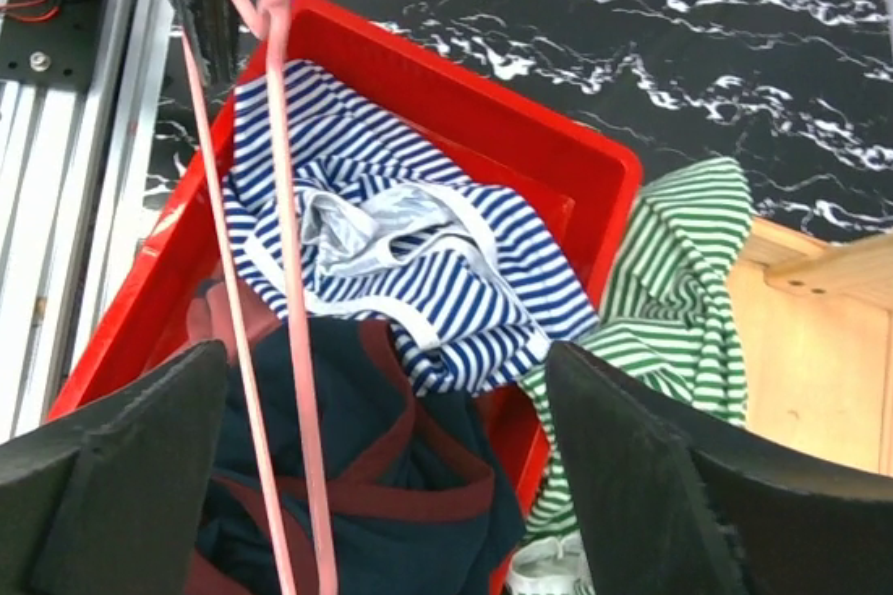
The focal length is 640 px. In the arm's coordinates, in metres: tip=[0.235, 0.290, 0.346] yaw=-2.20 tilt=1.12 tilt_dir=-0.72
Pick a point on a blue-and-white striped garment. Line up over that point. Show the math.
Blue-and-white striped garment: at (477, 289)
Spot straight below the gripper: (318, 399)
Offset right in the image ~ 0.093 m
Offset up in the image ~ 0.065 m
Image right, in the arm's axes = (cos(yaw), sin(yaw)) = (cos(-2.20), sin(-2.20)) = (-0.589, -0.808)
Image up, in the arm's axes = (-sin(yaw), cos(yaw)) = (0.808, -0.589)
Move = offset right * image right + offset up * image up = 0.093 * (-0.589, -0.808) + 0.065 * (0.808, -0.589) = (-0.002, -0.113) m
New position = tip + move = (0.235, 0.290) + (-0.002, -0.113) = (0.233, 0.177) m
Length of the move = sqrt((-0.002)**2 + (-0.113)**2) = 0.113 m
Lined up before moving (within 0.02 m)? 0.113 >= 0.02, so no
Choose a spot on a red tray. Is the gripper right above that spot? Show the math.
Red tray: at (577, 177)
Spot straight below the gripper: (318, 399)
Offset right in the image ~ 0.209 m
Offset up in the image ~ 0.180 m
Image right, in the arm's axes = (cos(yaw), sin(yaw)) = (cos(-2.20), sin(-2.20)) = (-0.589, -0.808)
Image up, in the arm's axes = (-sin(yaw), cos(yaw)) = (0.808, -0.589)
Move = offset right * image right + offset up * image up = 0.209 * (-0.589, -0.808) + 0.180 * (0.808, -0.589) = (0.022, -0.275) m
New position = tip + move = (0.235, 0.290) + (0.022, -0.275) = (0.257, 0.015) m
Length of the move = sqrt(0.022**2 + (-0.275)**2) = 0.276 m
Lined up (within 0.02 m)? 0.276 >= 0.02, so no
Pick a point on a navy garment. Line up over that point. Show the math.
Navy garment: at (427, 517)
Spot straight below the gripper: (318, 399)
Offset right in the image ~ 0.058 m
Offset up in the image ~ -0.061 m
Image right, in the arm's axes = (cos(yaw), sin(yaw)) = (cos(-2.20), sin(-2.20)) = (-0.589, -0.808)
Image up, in the arm's axes = (-sin(yaw), cos(yaw)) = (0.808, -0.589)
Move = offset right * image right + offset up * image up = 0.058 * (-0.589, -0.808) + (-0.061) * (0.808, -0.589) = (-0.083, -0.011) m
New position = tip + move = (0.235, 0.290) + (-0.083, -0.011) = (0.152, 0.279) m
Length of the move = sqrt((-0.083)**2 + (-0.011)**2) = 0.084 m
Lined up before moving (within 0.02 m)? 0.084 >= 0.02, so no
